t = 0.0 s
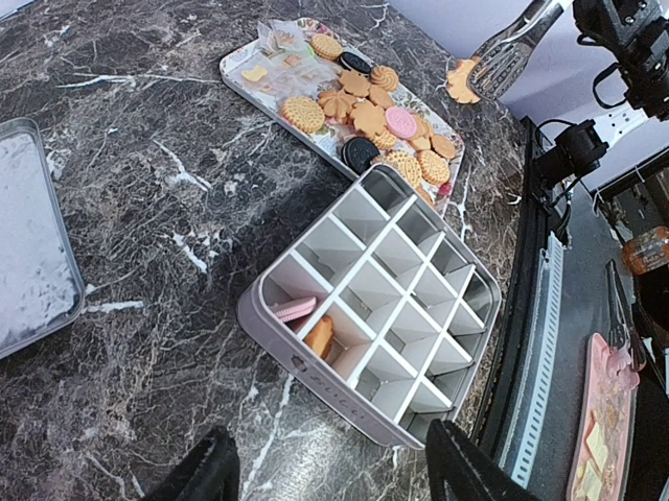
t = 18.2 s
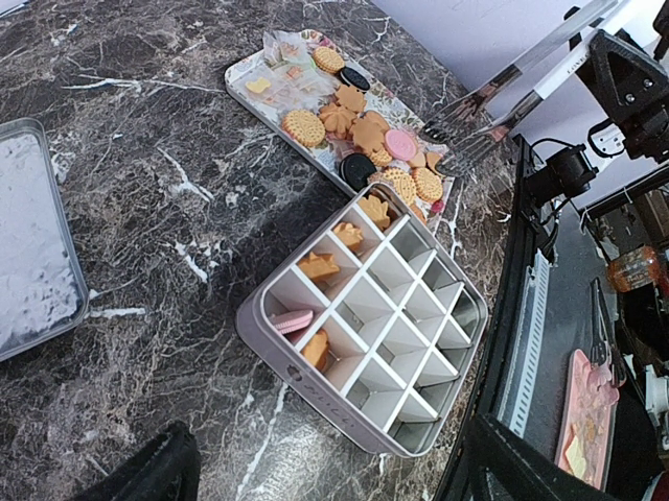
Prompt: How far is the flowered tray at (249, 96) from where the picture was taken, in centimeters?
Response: 34.4 centimeters

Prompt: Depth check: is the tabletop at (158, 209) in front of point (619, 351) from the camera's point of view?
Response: Yes

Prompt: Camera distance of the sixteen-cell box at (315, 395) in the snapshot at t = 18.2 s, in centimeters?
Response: 25.3 centimeters

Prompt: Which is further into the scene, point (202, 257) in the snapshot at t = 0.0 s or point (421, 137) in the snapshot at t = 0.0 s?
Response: Point (421, 137) in the snapshot at t = 0.0 s

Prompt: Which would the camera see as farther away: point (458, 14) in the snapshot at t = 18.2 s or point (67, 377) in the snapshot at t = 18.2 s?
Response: Point (458, 14) in the snapshot at t = 18.2 s

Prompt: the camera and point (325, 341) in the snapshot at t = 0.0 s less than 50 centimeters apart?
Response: Yes

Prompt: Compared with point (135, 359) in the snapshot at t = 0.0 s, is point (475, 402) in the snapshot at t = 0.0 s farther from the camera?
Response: Yes

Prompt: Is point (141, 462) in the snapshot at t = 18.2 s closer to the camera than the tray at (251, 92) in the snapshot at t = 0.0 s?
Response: Yes

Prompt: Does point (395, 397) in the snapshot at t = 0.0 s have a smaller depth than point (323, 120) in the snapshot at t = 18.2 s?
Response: Yes

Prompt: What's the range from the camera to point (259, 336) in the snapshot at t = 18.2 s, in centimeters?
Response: 23.8 centimeters

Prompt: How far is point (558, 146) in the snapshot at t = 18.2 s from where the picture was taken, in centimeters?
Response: 72.1 centimeters

